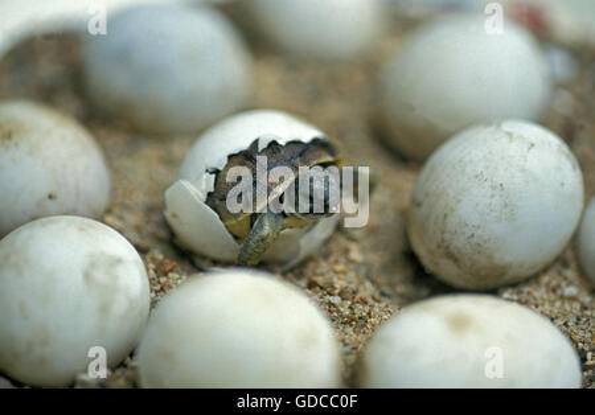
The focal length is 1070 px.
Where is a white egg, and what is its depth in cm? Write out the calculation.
Location: (470, 348)
Edge pixels: (366, 348), (573, 348)
Size in the image = 573 - 366 = 207 px
Actual size: about 3.8 cm
Distance from the camera = focal length * actual size / size in the image = 1070 * 3.8 / 207 = 19.6 cm
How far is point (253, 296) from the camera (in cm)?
19.7
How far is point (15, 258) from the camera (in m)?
0.207
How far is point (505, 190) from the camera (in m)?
0.229
